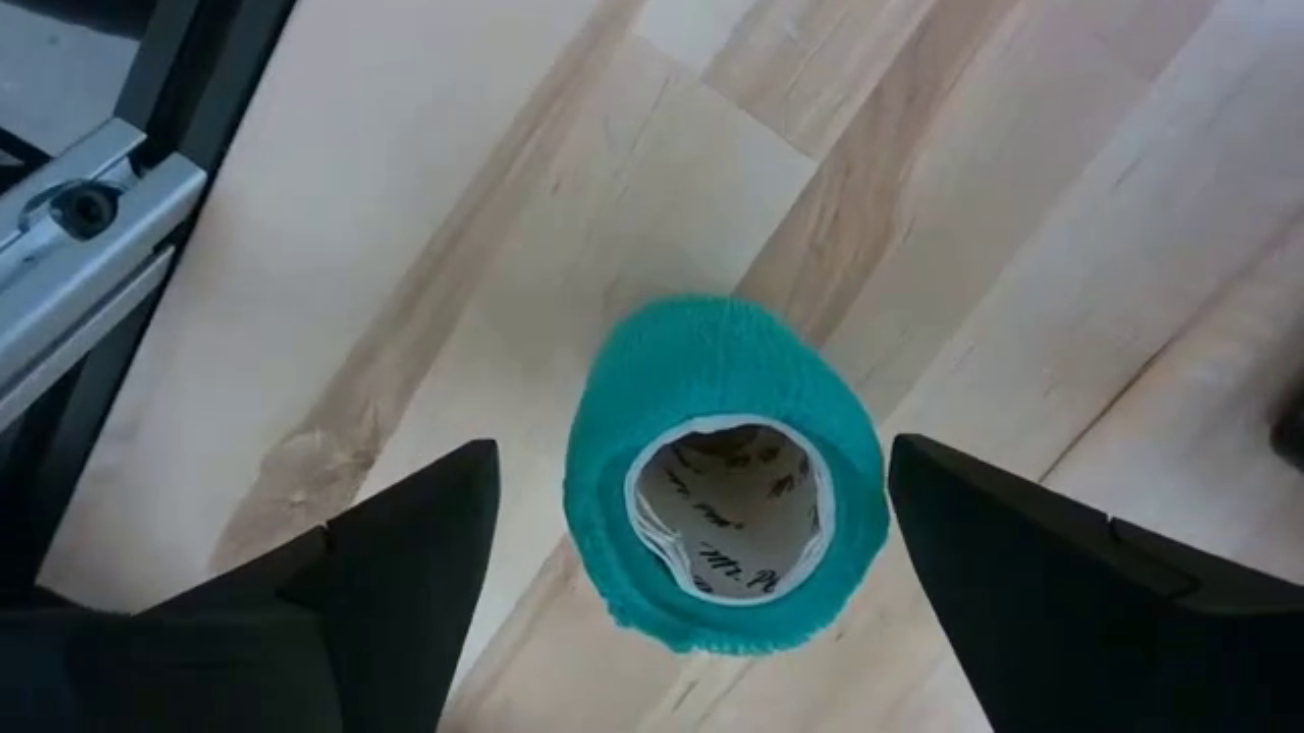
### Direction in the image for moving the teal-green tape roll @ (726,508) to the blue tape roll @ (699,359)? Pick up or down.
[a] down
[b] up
b

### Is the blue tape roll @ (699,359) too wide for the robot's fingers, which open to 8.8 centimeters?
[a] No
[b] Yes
a

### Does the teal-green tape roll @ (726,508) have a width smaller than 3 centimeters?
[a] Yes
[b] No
b

